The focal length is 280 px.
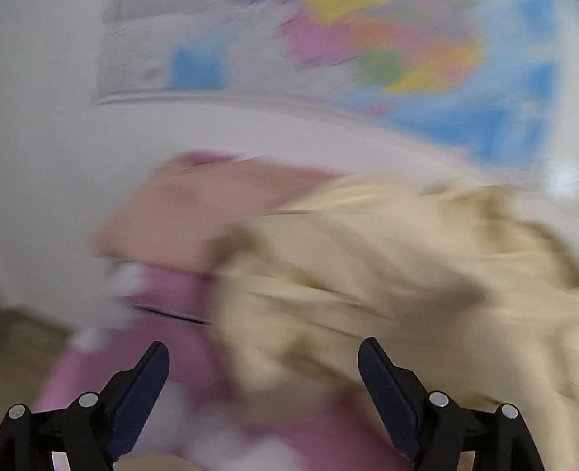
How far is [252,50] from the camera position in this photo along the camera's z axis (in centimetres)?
34.1

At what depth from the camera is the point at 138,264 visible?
0.240m

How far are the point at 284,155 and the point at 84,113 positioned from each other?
1.226 feet

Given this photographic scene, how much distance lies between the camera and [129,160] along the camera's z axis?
0.426 meters

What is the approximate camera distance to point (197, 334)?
0.622 feet

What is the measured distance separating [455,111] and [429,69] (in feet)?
0.273

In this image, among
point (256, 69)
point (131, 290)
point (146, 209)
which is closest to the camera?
point (131, 290)

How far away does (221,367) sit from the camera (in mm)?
171

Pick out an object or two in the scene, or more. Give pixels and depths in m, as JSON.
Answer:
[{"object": "pink cover", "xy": [334, 456], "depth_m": 0.131}]

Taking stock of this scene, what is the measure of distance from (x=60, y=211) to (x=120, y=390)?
62.2 cm

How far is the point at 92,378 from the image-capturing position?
0.452ft

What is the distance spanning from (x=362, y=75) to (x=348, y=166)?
152mm

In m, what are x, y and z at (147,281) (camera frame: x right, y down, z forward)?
(-0.127, 0.039, 0.224)

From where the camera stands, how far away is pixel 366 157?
43.3cm

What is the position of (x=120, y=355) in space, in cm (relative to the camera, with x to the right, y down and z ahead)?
(-12.1, 8.4, 15.9)

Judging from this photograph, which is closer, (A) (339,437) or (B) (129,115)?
(A) (339,437)

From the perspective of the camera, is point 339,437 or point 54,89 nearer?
point 339,437

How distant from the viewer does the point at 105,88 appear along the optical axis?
0.349m
